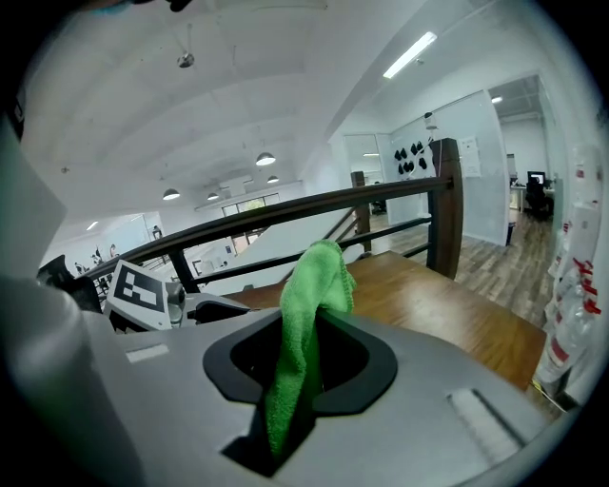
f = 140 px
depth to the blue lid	not in the image
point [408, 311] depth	273 millimetres
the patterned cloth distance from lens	no patterned cloth in this image
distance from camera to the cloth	87 millimetres
